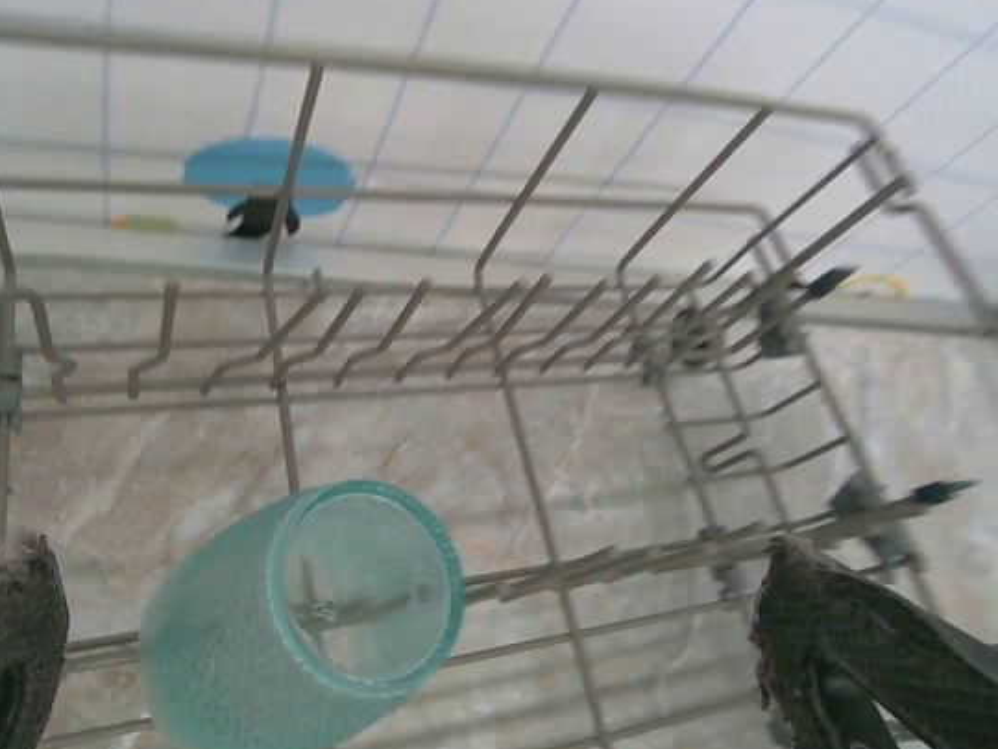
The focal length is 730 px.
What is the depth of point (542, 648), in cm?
33.2
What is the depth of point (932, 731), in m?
0.066
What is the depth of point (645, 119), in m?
0.379
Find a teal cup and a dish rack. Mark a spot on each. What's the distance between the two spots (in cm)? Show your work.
Teal cup: at (272, 661), depth: about 16.8 cm
Dish rack: at (339, 341), depth: about 38.3 cm
Offset across the image: about 7.3 cm
Depth offset = 38.3 - 16.8 = 21.5 cm
Total distance = sqrt(offset across the image^2 + depth offset^2) = sqrt(7.3^2 + 21.5^2) = 22.7 cm
